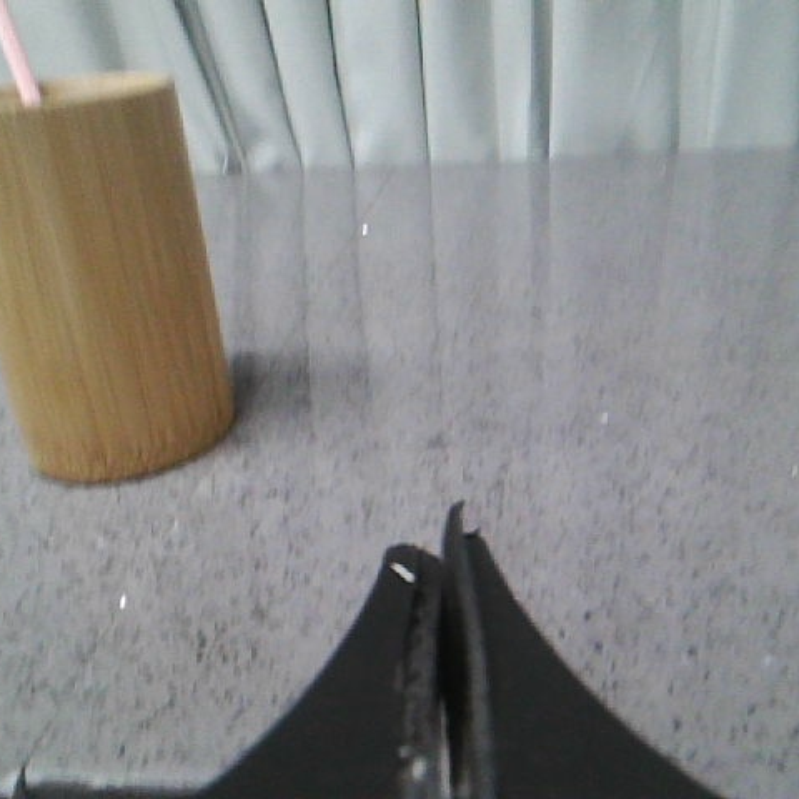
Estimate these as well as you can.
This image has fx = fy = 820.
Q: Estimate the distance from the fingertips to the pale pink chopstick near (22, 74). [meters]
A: 0.275 m
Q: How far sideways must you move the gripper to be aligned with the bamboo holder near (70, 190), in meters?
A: left 0.114 m
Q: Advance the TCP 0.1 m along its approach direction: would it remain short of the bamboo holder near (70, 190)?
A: yep
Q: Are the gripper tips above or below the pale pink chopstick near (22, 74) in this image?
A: below
